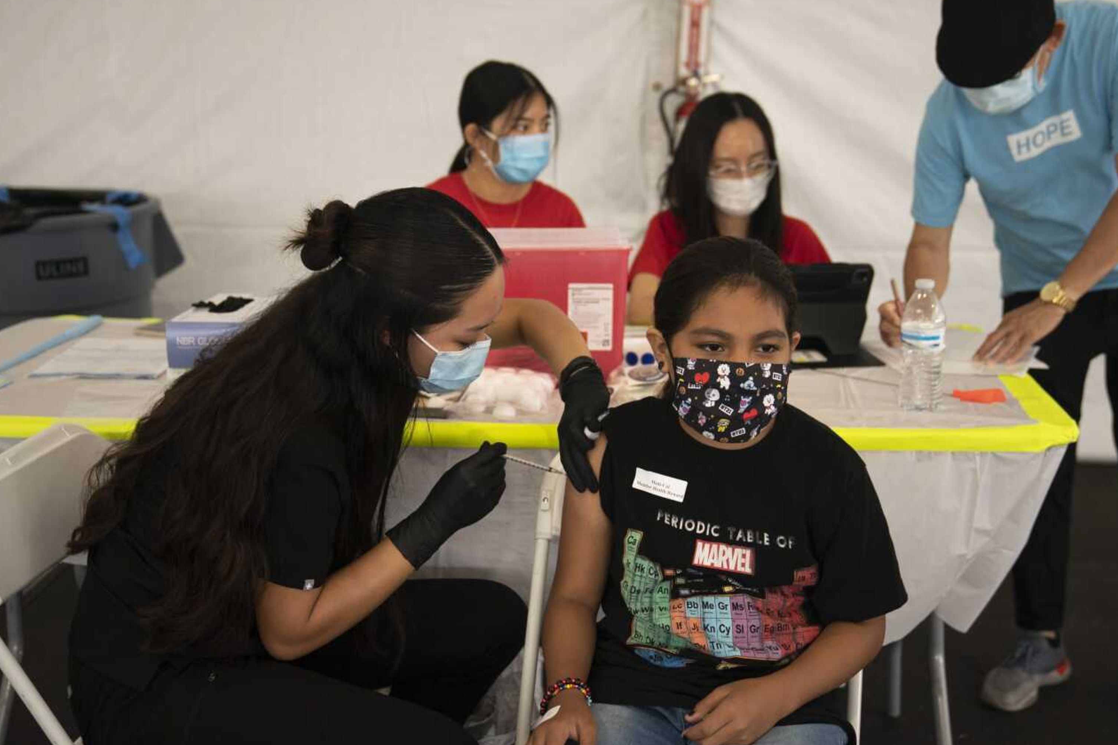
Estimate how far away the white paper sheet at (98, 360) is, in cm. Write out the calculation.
Edge pixels: (31, 371), (166, 371)
Real size ~ 26.4 cm
Apparent size = 166 - 31 = 135 px
Focal length ~ 1160 px
Depth = focal length * real size / apparent size = 1160 * 26.4 / 135 = 226.8 cm
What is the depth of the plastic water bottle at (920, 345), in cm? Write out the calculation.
Edge pixels: (923, 278), (922, 411)
Real size ~ 24.1 cm
Apparent size = sqrt((923 - 922)**2 + (411 - 278)**2) = 133 px
Depth = focal length * real size / apparent size = 1160 * 24.1 / 133 = 210.2 cm
